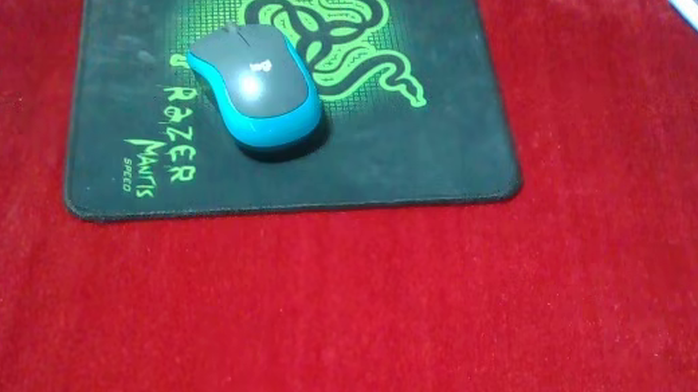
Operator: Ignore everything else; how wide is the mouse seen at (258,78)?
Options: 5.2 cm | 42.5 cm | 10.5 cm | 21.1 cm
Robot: 5.2 cm
